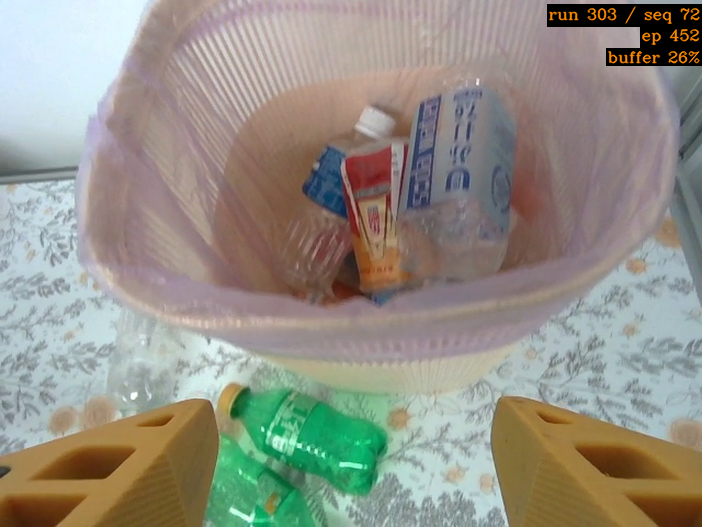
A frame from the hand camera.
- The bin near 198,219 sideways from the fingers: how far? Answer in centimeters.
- With respect to the gripper tips, the lateral displacement of the bin near 198,219 is 9.6 cm left.
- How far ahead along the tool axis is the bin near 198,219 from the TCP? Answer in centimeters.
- The remaining forward travel before the fingers are even with the bin near 198,219 is 18.3 cm.
